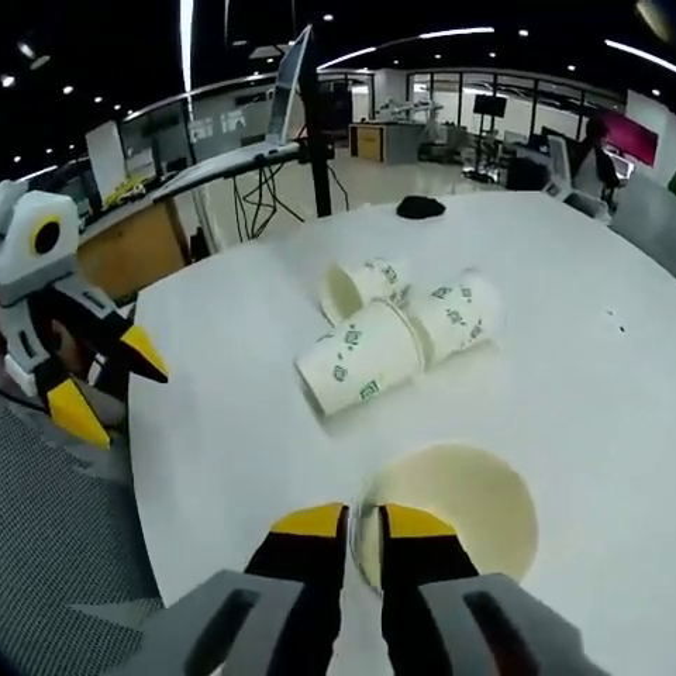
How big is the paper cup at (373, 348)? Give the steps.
True size ≈ 8.6 cm
Opposite edges: (306, 384), (411, 328)
Size in the image = √((411 - 306)² + (384 - 328)²) = 119 px
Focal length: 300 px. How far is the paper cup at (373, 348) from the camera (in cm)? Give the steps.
Distance from the camera = focal length · true size / size in the image = 300 · 8.6 / 119 = 21.7 cm
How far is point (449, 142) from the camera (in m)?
3.785
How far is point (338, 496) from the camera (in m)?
0.194
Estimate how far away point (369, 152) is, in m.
3.995
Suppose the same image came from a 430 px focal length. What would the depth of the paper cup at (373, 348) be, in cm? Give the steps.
Distance from the camera = focal length · true size / size in the image = 430 · 8.6 / 119 = 31.1 cm
